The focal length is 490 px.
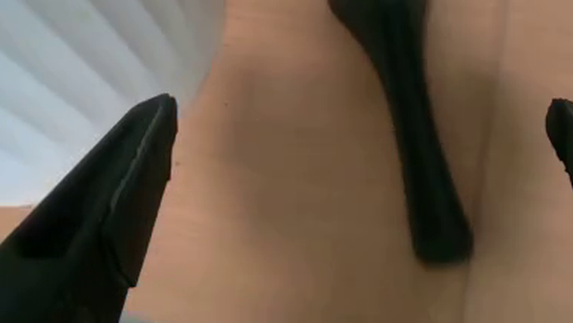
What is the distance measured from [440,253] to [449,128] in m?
0.06

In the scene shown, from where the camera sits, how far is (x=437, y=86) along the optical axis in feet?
0.69

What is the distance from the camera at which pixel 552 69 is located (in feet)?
0.68

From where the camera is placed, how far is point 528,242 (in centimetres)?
18.2

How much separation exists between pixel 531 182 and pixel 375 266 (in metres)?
0.07

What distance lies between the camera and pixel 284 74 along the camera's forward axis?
0.23m

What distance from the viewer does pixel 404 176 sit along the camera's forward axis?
0.19m

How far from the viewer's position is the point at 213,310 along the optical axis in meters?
0.19

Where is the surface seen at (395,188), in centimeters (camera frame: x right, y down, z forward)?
(4.5, 1.1, 19.9)

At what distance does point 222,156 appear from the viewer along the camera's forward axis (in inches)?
8.56

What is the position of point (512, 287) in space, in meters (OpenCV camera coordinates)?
(0.084, 0.047, 0.177)

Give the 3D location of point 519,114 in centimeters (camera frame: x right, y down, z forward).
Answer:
(10.0, -2.0, 20.0)

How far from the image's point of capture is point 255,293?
0.631ft

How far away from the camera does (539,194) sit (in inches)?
7.37

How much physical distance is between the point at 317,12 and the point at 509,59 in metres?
0.10

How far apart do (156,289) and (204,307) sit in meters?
0.02

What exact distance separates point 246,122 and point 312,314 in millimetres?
88

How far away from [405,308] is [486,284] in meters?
0.03
